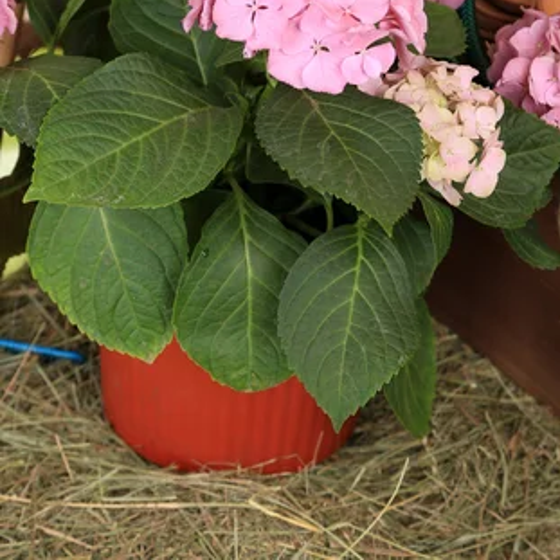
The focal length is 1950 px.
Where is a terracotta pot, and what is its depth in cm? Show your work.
Location: (213, 416)
Edges: (103, 393), (341, 445)
Size in pixels = √((341 − 103)² + (445 − 393)²) = 244 px
True size ≈ 14.0 cm
Distance from the camera = focal length × true size ÷ size in pixels = 1950 × 14.0 ÷ 244 = 111.9 cm
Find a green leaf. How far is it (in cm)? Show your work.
Location: (134, 137)
Edges: (36, 161), (240, 114)
Size in pixels = √((240 − 36)² + (161 − 114)²) = 209 px
True size ≈ 10.5 cm
Distance from the camera = focal length × true size ÷ size in pixels = 1950 × 10.5 ÷ 209 = 98.0 cm
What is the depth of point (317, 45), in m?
0.96
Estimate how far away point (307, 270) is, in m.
1.01
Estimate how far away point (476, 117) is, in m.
1.00
